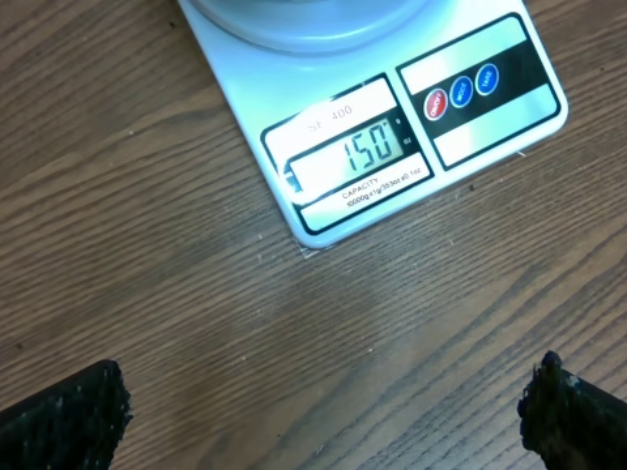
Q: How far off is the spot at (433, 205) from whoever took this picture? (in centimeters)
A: 21.7
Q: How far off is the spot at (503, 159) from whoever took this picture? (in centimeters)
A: 21.8
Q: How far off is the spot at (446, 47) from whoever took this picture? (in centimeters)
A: 20.3
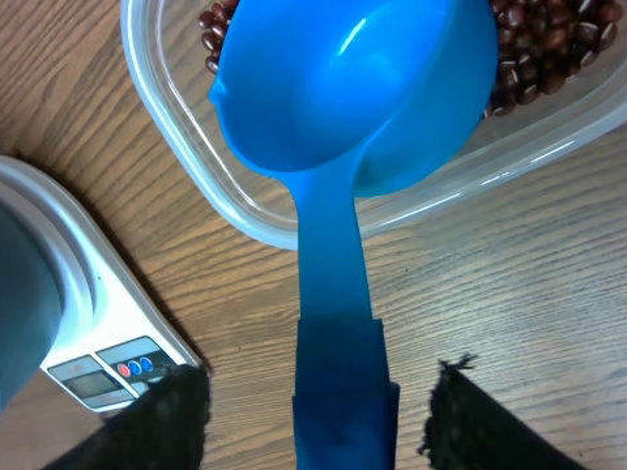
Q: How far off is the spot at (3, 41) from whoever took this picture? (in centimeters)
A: 25.2
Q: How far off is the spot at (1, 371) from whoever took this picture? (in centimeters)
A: 22.4
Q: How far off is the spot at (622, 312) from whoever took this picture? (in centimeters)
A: 20.2
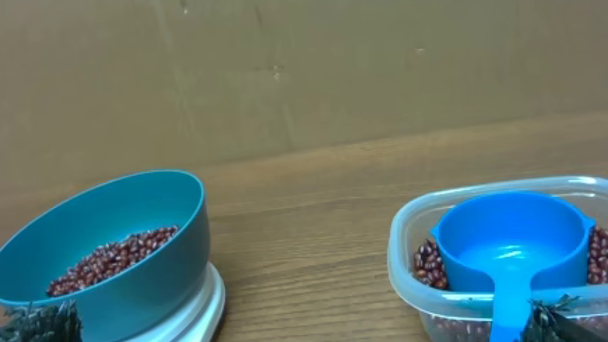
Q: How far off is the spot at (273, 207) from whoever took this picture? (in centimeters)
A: 52.3
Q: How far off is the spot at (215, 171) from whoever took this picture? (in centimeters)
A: 65.5
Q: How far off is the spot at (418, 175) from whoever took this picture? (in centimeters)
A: 50.9
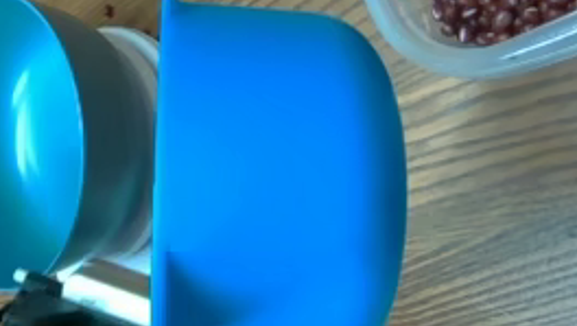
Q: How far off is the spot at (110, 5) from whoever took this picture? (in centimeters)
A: 46.0
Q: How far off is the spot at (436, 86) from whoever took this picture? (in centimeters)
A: 33.8
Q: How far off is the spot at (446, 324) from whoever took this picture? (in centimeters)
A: 34.2
